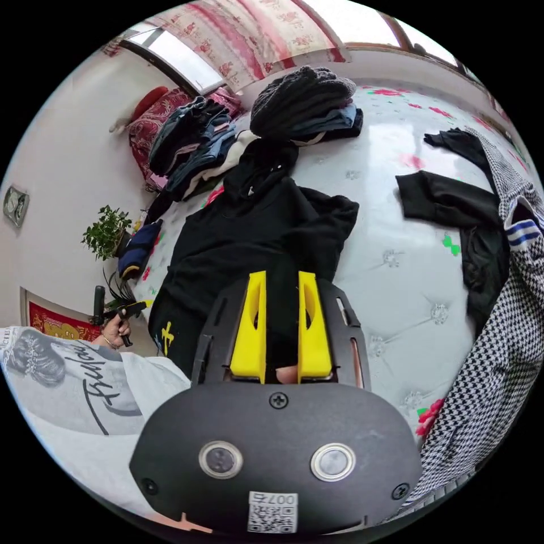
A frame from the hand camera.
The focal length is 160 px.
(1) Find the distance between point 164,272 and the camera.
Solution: From the viewpoint of this photo, point 164,272 is 54.5 cm away.
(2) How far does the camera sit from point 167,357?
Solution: The distance from the camera to point 167,357 is 34.0 cm.
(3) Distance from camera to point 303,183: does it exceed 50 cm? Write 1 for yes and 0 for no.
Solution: 0
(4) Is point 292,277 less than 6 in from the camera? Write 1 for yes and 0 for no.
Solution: 0
